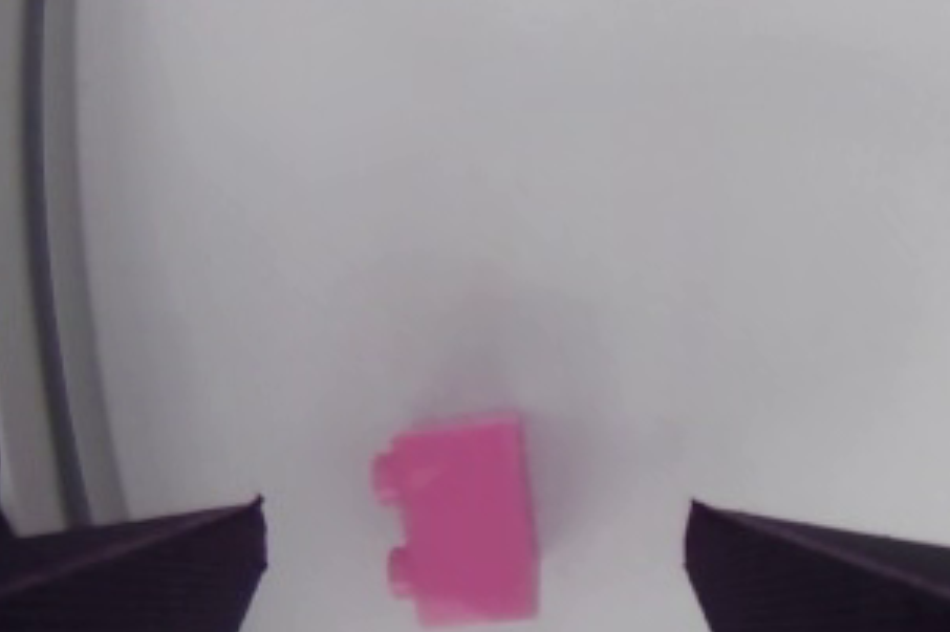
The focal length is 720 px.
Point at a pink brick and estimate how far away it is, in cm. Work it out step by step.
Position in the image: (460, 517)
Endpoints: (402, 527), (533, 513)
Apparent span = √((533 - 402)² + (527 - 513)²) = 132 px
True span ≈ 2.0 cm
Depth = focal length · true span / apparent span = 720 · 2.0 / 132 = 10.9 cm
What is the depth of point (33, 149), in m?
0.13
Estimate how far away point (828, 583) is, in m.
0.07
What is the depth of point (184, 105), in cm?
14.5
